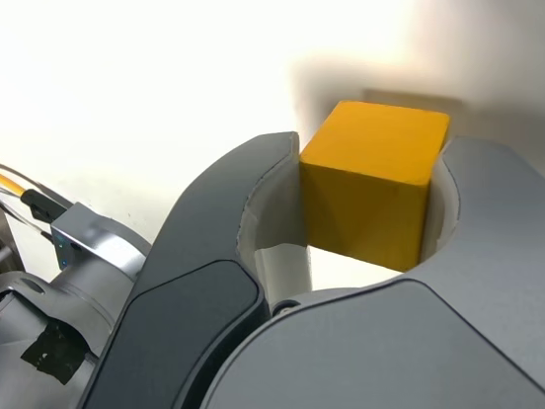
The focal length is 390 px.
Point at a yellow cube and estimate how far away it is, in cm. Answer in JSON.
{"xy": [373, 183], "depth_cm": 10.2}
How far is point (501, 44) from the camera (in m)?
0.129
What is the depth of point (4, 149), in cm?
32.9
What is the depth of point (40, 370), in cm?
28.3
